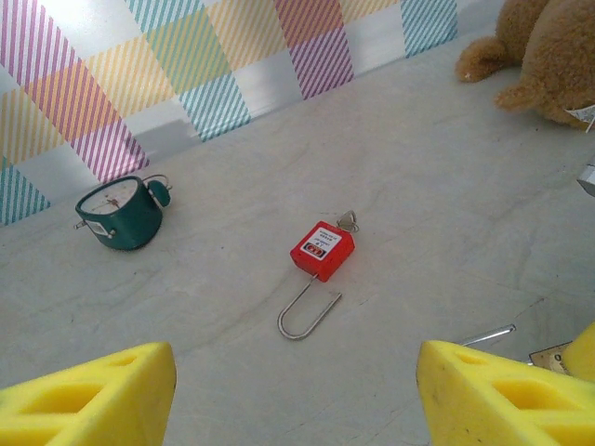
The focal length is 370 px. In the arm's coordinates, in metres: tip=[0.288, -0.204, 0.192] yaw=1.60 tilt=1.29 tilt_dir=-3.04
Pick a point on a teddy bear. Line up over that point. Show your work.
Teddy bear: pixel (544, 36)
Going straight down, the gripper lands: below the picture
Offset right in the picture ≈ 0.219 m
Offset up in the picture ≈ 0.311 m
Picture right, in the arm's axes = (cos(yaw), sin(yaw)) = (cos(1.60), sin(1.60)) = (-0.029, 1.000)
Picture up, in the arm's axes = (-sin(yaw), cos(yaw)) = (-1.000, -0.029)
Move = offset right * picture right + offset up * picture up = 0.219 * (-0.029, 1.000) + 0.311 * (-1.000, -0.029) = (-0.317, 0.210) m
New position = tip + move = (0.288, -0.204) + (-0.317, 0.210) = (-0.029, 0.006) m
Length of the move = sqrt((-0.317)^2 + 0.210^2) = 0.380 m
Lined up before the move (within 0.02 m)? 0.380 >= 0.02, so no
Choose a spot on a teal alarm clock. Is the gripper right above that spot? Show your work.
Teal alarm clock: pixel (123, 213)
Going straight down, the gripper lands: below the picture
Offset right in the picture ≈ -0.226 m
Offset up in the picture ≈ 0.260 m
Picture right, in the arm's axes = (cos(yaw), sin(yaw)) = (cos(1.60), sin(1.60)) = (-0.029, 1.000)
Picture up, in the arm's axes = (-sin(yaw), cos(yaw)) = (-1.000, -0.029)
Move = offset right * picture right + offset up * picture up = -0.226 * (-0.029, 1.000) + 0.260 * (-1.000, -0.029) = (-0.253, -0.234) m
New position = tip + move = (0.288, -0.204) + (-0.253, -0.234) = (0.035, -0.438) m
Length of the move = sqrt((-0.253)^2 + (-0.234)^2) = 0.345 m
Lined up (within 0.02 m)? 0.345 >= 0.02, so no
